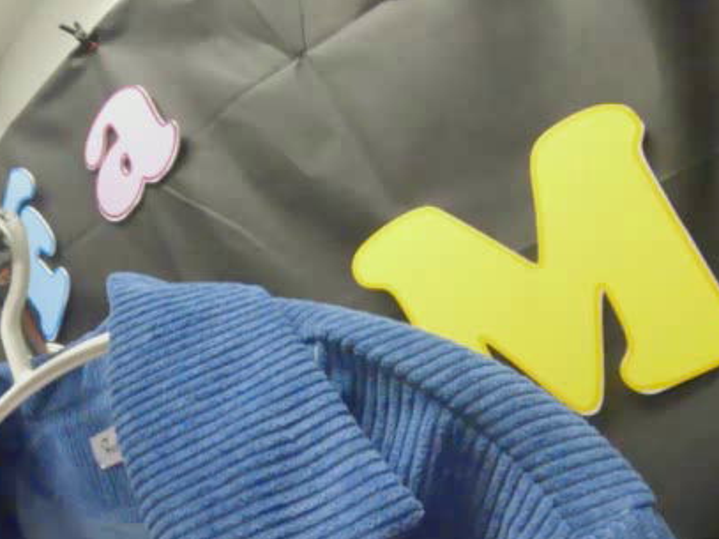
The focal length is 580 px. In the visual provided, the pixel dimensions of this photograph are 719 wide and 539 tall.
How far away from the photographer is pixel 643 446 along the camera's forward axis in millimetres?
458

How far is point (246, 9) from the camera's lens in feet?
2.51

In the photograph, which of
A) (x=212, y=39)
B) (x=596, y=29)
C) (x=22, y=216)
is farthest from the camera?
(x=22, y=216)

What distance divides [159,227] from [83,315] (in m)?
0.24

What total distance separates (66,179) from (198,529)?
0.99m

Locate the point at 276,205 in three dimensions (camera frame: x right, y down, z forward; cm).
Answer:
(-9.9, -9.1, 69.6)

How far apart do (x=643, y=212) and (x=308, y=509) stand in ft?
1.56

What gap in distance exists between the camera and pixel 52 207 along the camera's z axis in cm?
94.2

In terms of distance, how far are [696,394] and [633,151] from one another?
0.835 ft

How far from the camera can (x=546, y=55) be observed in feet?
1.82

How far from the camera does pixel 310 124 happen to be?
2.274 ft

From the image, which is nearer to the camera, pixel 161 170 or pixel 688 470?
pixel 688 470

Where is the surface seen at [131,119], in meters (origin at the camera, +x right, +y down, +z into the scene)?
(-0.355, -0.294, 0.857)

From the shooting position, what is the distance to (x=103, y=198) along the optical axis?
0.87 meters

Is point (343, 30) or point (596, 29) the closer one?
point (596, 29)

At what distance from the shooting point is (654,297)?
46.8 cm

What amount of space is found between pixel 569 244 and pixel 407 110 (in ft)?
0.82

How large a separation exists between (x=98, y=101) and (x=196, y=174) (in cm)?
32.4

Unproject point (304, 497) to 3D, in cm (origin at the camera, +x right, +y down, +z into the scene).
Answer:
(-1.1, 5.4, 11.2)

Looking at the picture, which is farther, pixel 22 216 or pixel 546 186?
pixel 22 216

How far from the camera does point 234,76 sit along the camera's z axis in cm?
76.6

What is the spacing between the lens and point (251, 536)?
10.7 centimetres

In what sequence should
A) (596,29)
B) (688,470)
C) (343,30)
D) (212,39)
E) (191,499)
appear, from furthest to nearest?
(212,39) > (343,30) > (596,29) > (688,470) > (191,499)
